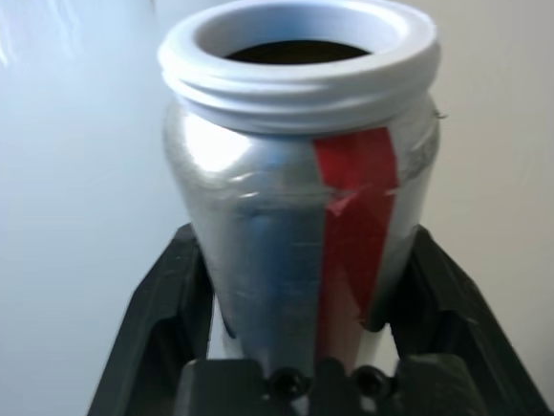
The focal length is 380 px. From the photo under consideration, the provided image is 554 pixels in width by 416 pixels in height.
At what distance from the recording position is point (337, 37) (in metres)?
0.08

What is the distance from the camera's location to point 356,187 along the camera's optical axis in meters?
0.06

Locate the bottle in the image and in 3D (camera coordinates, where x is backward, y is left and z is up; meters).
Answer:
(278,199), at (-0.063, 0.000, 0.001)

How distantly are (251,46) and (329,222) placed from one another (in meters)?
0.05

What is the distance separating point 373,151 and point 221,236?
32mm

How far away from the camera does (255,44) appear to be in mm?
85

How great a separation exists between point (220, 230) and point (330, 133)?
0.091 ft

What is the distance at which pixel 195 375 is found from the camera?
61mm

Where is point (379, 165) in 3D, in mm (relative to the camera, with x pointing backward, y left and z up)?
(-63, -17, 7)

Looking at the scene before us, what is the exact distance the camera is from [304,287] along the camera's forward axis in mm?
75

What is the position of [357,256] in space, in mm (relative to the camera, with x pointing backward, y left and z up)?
(-72, -15, -9)

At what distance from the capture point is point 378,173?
6.3 centimetres

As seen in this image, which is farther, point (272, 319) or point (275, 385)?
point (272, 319)

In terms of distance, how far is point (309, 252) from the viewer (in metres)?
0.07

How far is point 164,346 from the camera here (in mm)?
78

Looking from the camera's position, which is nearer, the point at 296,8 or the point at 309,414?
the point at 309,414
